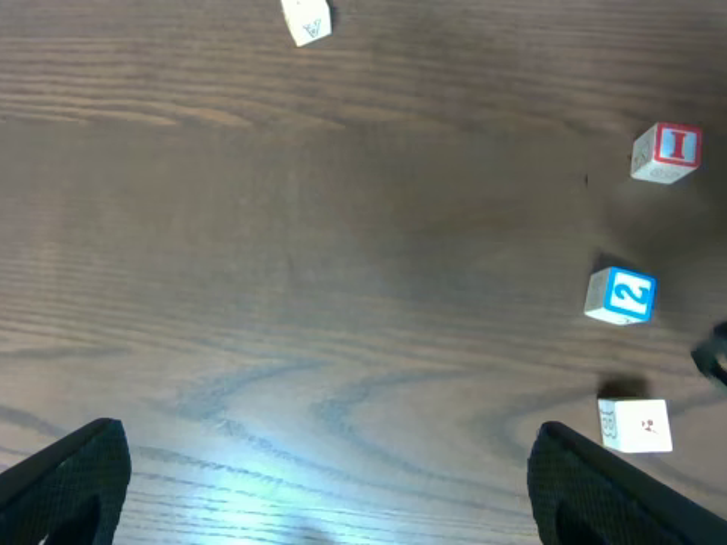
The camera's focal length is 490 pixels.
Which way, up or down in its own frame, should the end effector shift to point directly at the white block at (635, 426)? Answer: down
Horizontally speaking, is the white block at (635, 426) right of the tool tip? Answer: Yep.
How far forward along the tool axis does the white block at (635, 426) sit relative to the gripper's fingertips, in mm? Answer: 159
